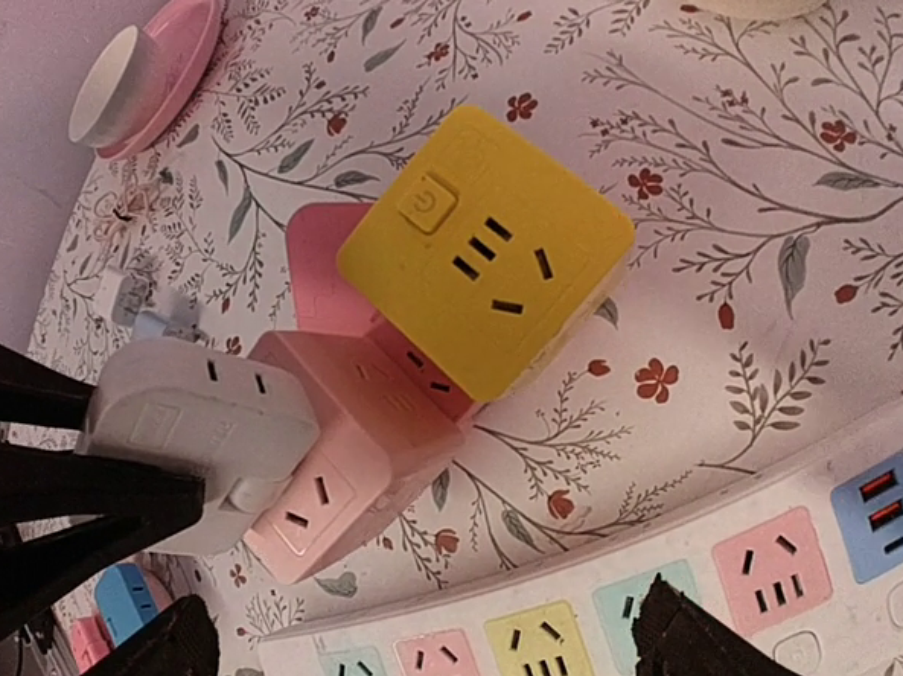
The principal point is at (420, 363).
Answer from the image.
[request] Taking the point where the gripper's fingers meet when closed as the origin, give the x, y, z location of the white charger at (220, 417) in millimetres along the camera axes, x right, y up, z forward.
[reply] (-45, 40, 14)
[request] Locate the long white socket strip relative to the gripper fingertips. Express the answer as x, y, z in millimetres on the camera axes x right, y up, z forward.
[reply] (128, -36, 17)
